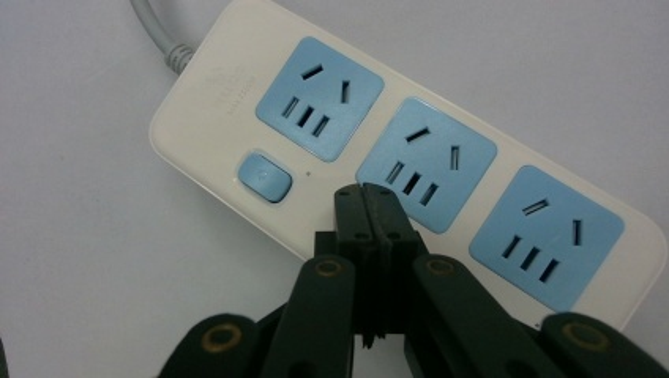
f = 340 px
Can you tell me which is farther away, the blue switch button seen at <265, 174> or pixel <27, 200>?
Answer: pixel <27, 200>
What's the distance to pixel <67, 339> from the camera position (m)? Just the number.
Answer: 0.152
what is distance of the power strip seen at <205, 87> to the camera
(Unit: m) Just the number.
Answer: 0.124
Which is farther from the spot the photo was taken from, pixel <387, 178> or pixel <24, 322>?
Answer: pixel <24, 322>
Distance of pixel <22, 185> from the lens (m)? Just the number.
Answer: 0.163
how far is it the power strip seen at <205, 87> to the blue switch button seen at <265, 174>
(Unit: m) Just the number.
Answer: 0.040
